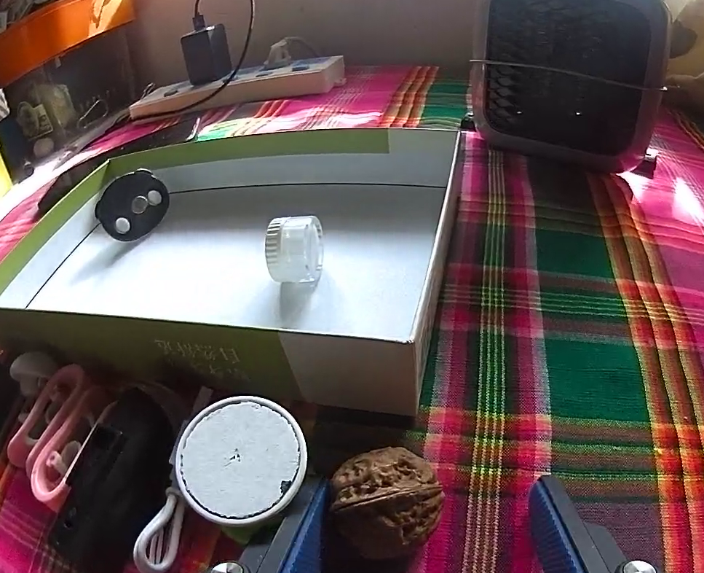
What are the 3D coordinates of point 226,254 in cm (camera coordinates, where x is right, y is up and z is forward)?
(-6.3, 1.7, 21.9)

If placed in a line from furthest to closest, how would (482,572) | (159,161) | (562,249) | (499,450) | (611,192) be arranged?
(159,161) > (611,192) > (562,249) > (499,450) > (482,572)

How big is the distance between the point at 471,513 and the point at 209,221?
8.06 inches

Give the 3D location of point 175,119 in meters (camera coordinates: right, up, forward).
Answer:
(-0.205, 0.197, 0.464)

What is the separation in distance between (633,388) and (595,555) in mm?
86

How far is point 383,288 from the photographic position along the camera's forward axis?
18.3 centimetres

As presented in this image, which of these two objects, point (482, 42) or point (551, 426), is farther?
point (482, 42)

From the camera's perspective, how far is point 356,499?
9.9cm

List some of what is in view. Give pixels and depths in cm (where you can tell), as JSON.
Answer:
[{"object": "black case", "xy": [100, 482], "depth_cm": 11.1}, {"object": "white lid", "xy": [295, 248], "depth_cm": 17.7}, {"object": "cable", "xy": [239, 460]}, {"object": "open white box", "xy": [68, 291], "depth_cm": 22.6}, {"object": "charger", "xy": [207, 55], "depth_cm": 44.5}, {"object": "black-faced disc", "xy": [131, 204], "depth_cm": 24.4}]

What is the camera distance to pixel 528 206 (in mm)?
225

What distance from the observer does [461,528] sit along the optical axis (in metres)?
0.108

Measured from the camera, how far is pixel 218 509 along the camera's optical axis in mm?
92

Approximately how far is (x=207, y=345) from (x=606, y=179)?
9.57 inches

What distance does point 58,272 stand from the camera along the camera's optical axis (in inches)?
9.62

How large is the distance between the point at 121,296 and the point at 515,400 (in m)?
0.192

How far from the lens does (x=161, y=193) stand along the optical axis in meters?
0.258

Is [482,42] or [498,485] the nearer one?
[498,485]

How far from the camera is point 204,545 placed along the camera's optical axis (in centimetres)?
11.3
